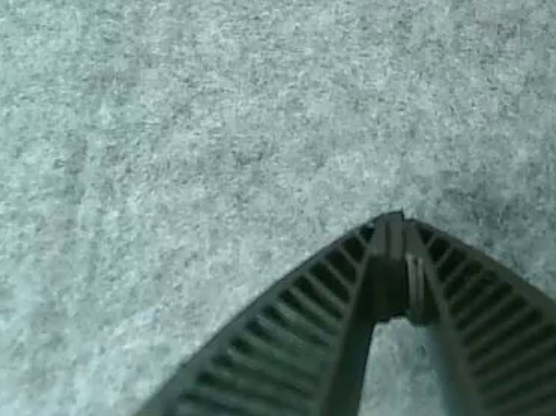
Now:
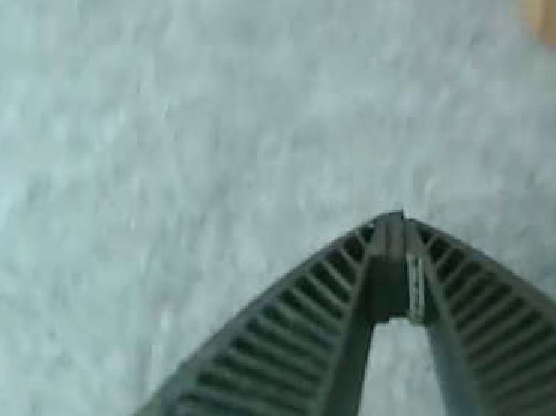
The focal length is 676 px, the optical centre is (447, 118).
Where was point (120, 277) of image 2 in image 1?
[45, 60]
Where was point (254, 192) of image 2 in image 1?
out of view
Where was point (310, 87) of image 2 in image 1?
out of view
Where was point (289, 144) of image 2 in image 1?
out of view
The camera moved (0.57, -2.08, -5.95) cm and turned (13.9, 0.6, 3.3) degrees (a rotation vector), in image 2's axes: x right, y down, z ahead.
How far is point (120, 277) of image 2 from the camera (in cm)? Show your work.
Match in image 1: (45, 60)
Lens distortion: small
Corrected for the turn = (45, 60) rotated by (-13.9, -0.6, -3.3) degrees = (32, 249)
Disparity in x = 32 − 120 = -88 px
Pixels from centre = 32 − 447 = -415 px
Depth = (focal length × move right − pixels from centre × move ahead) ÷ disparity = (676 × 0.57 − (-415) × (-5.95)) ÷ (-88) = (385.32 − 2469.25) ÷ (-88) = -2083.93 ÷ (-88) = 23.7 cm
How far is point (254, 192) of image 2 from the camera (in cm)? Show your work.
Match in image 1: out of view, so can't triangulate
Estimated depth ≈ 25.3 cm
